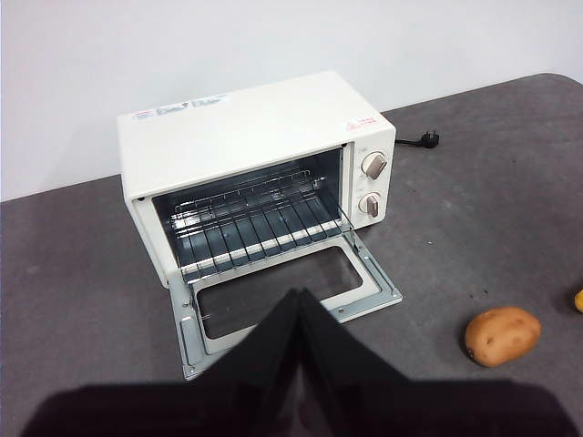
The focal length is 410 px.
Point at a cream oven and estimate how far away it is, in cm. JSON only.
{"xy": [250, 181], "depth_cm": 71.7}
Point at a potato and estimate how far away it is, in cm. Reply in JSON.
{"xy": [501, 334], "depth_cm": 49.1}
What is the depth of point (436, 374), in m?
0.516
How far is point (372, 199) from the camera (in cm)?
62.3
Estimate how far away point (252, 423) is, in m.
0.066
